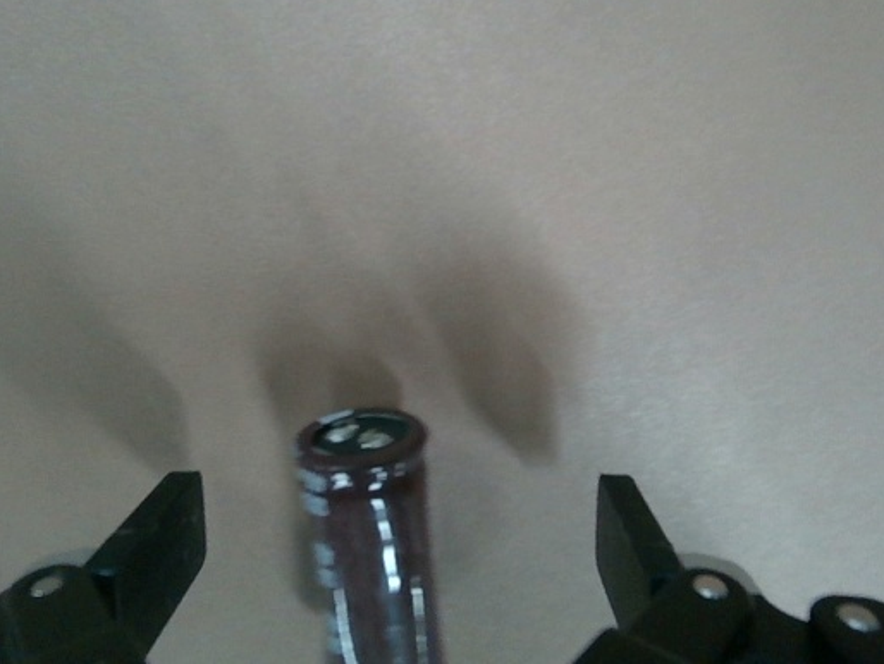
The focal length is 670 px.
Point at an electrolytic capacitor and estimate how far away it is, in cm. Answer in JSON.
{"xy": [370, 528], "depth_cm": 13.9}
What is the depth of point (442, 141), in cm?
15.4
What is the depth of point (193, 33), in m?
0.147
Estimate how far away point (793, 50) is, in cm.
15.4
